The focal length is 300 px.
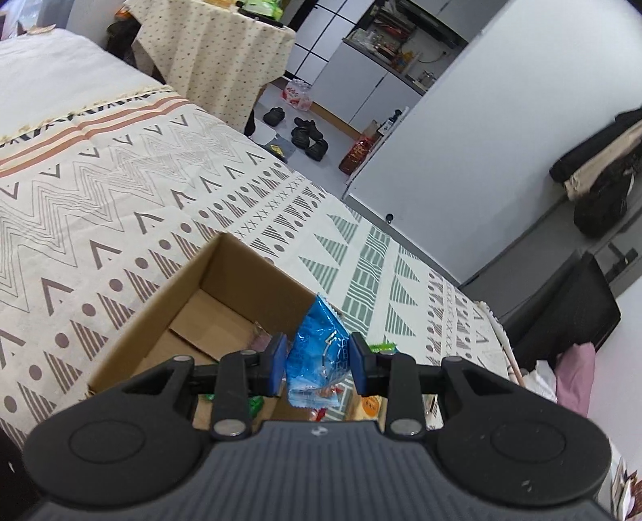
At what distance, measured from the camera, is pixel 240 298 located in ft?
1.04

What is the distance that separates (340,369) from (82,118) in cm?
61.0

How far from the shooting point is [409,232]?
5.492 ft

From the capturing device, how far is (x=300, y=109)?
7.456ft

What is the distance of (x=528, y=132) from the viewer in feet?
3.71

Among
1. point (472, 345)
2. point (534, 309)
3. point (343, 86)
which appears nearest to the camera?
point (472, 345)

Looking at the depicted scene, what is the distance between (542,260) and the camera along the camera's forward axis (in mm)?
1188

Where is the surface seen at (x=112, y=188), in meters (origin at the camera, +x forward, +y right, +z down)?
(0.344, -0.296, -0.104)

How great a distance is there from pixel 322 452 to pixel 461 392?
0.04 m

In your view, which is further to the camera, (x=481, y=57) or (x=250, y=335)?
(x=481, y=57)

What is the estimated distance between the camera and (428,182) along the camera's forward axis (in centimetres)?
148.6

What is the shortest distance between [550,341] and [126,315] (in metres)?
0.95

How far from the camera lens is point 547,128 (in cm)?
107.5

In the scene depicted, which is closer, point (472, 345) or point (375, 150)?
point (472, 345)

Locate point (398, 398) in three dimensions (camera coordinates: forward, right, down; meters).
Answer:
(0.070, 0.020, 0.036)

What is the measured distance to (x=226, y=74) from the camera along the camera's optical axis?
2.294 ft

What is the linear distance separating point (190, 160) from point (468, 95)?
131.5 centimetres

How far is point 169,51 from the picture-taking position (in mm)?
617

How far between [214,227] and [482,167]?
1.42 meters

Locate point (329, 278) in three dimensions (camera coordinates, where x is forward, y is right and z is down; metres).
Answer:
(0.487, 0.014, 0.029)

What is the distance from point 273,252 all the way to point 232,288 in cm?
14.4

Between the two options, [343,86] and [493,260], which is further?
[343,86]

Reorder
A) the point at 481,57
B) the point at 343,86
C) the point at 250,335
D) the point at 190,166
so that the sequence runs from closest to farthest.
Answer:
the point at 250,335
the point at 190,166
the point at 481,57
the point at 343,86
